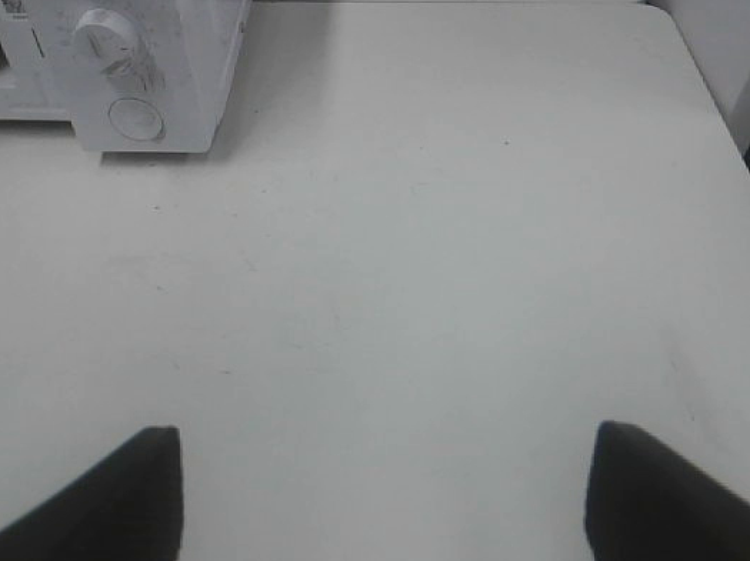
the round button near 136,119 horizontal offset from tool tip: 16.3 cm left
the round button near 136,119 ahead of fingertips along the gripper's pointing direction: 40.7 cm
